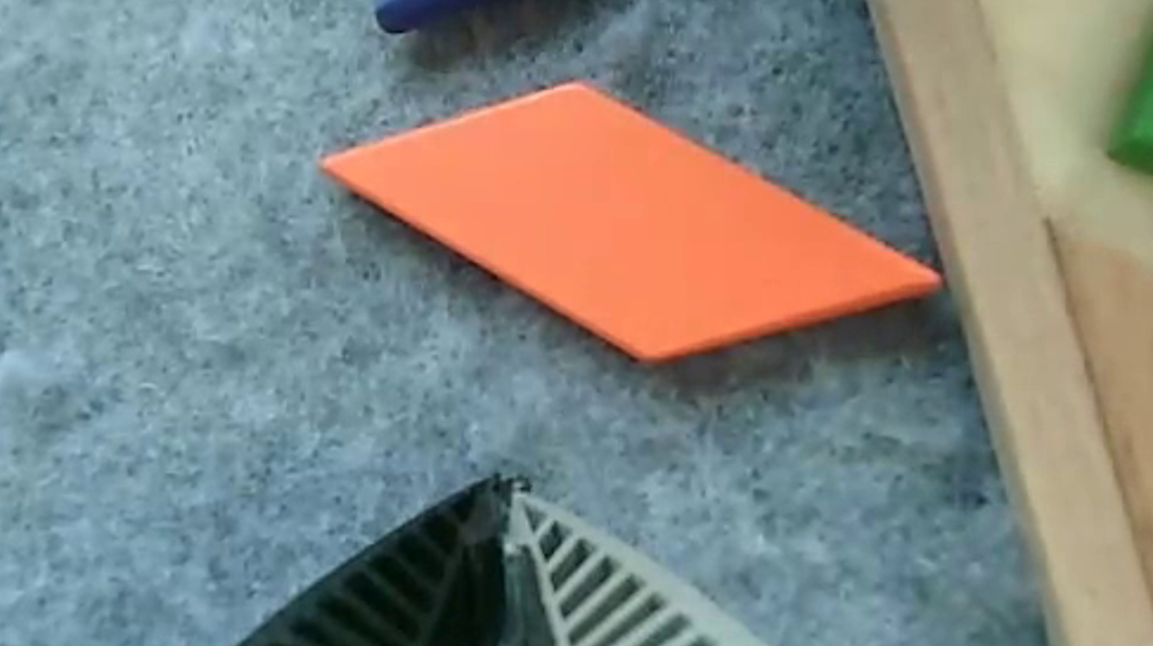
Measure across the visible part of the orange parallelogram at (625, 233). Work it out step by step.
True size: about 2.5 cm
Opposite edges: (577, 323), (679, 136)
Apparent size = sqrt((679 - 577)^2 + (323 - 136)^2) = 213 px
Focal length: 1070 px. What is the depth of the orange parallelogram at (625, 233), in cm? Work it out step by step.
Distance = focal length * true size / apparent size = 1070 * 2.5 / 213 = 12.6 cm
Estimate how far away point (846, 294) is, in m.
0.119
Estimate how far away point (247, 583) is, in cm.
13.9
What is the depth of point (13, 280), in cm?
14.6
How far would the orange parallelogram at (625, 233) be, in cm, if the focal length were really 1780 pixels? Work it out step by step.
Distance = focal length * true size / apparent size = 1780 * 2.5 / 213 = 20.9 cm
